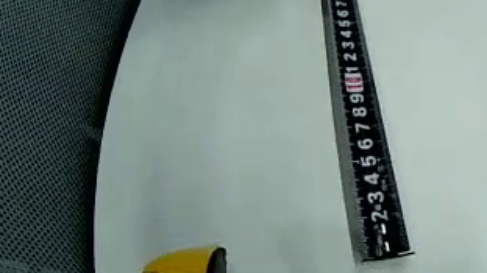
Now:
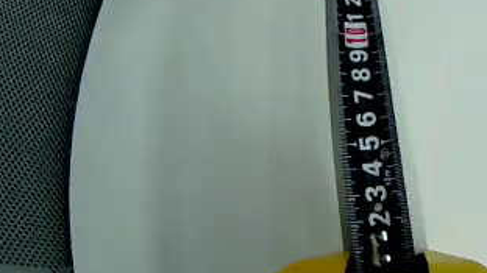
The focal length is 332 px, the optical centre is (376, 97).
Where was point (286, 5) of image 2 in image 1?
[290, 45]
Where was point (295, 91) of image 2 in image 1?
[301, 111]
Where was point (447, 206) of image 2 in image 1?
[427, 195]
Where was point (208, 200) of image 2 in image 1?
[227, 200]
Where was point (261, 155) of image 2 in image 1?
[274, 161]
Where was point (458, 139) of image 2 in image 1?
[432, 143]
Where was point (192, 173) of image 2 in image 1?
[213, 179]
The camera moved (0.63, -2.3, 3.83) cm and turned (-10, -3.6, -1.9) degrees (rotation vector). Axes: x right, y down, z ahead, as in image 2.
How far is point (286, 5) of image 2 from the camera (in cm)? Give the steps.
In image 1: (290, 45)
Lens distortion: too large to triangulate
Depth ≈ 16.7 cm
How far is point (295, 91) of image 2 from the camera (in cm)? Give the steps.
In image 1: (301, 111)
Lens distortion: small
Corrected for the turn = (301, 111) rotated by (10, 3.6, 1.9) degrees = (323, 51)
Shift in y = 51 − 91 = -40 px
Pixels from centre = 51 − 97 = -46 px
Depth = (focal length × move down − pixels from centre × move ahead) ÷ shift = (332 × (-2.3) − (-46) × 3.83) ÷ (-40) = (-763.6 − (-176.18)) ÷ (-40) = -587.42 ÷ (-40) = 14.7 cm
